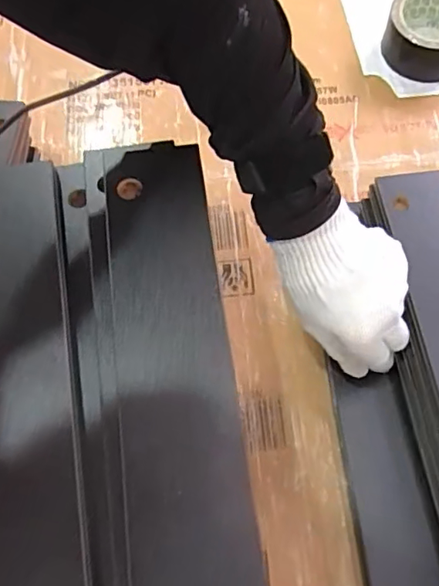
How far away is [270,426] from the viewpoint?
458 millimetres

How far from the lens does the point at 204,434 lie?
266 mm

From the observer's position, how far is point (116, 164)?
349 millimetres

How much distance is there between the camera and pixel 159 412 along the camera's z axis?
0.887 feet

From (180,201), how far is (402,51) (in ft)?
1.31

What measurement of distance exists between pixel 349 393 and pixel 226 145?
23.1cm

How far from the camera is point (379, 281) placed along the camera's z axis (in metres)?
0.36

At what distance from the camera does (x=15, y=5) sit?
25.2 centimetres

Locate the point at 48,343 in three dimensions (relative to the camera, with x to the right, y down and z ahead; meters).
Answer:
(-0.094, 0.028, 0.307)

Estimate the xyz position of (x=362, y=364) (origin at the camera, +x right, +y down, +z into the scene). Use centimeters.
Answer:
(10.8, 5.3, 39.9)

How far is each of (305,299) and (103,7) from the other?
21.9 centimetres

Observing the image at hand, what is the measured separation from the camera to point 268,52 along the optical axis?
30.2cm

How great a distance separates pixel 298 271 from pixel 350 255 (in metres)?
0.04

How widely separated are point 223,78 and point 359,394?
273 mm

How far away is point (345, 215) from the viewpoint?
1.216 feet

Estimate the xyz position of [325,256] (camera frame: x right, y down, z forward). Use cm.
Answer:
(7.4, -2.5, 36.3)

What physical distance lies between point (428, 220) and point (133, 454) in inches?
11.95

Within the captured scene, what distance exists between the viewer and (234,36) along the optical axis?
0.956 ft
